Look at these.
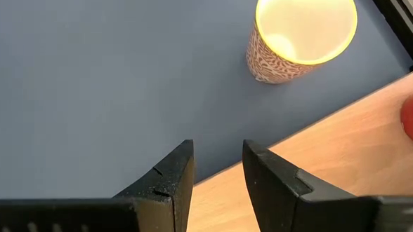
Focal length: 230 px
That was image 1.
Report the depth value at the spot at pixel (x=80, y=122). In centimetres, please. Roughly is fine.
29 centimeters from the camera.
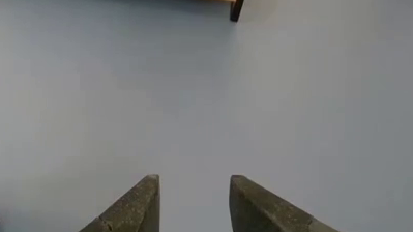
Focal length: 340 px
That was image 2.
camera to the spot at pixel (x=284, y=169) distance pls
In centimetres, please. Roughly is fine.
Roughly 38 centimeters from the viewpoint.
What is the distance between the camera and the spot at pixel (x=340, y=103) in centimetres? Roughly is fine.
44 centimeters, roughly.
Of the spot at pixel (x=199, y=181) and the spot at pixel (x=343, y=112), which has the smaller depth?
The closer one is the spot at pixel (x=199, y=181).
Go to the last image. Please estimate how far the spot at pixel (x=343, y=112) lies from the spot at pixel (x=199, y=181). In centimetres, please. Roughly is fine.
About 20 centimeters apart.
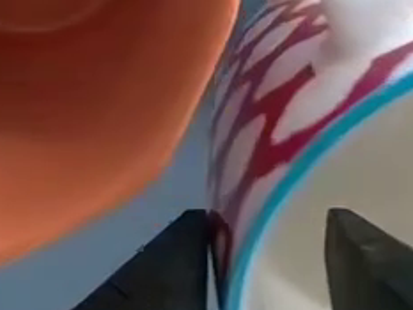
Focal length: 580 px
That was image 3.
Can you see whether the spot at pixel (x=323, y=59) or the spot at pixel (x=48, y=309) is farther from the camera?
The spot at pixel (x=48, y=309).
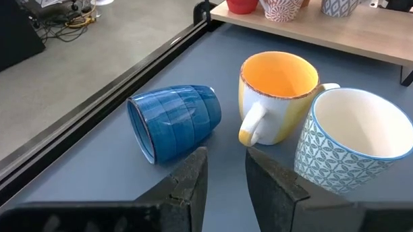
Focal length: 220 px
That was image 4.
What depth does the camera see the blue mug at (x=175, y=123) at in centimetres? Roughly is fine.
24 centimeters or so.
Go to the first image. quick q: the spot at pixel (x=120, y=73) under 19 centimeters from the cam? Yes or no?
No.
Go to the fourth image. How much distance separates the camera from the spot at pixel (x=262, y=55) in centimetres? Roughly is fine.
Roughly 27 centimeters from the viewpoint.
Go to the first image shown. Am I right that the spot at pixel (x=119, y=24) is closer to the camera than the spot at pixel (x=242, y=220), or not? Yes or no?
No.
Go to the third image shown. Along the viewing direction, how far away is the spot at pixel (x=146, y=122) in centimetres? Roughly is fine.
Approximately 10 centimeters.
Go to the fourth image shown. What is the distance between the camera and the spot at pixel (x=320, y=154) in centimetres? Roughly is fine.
Roughly 20 centimeters.
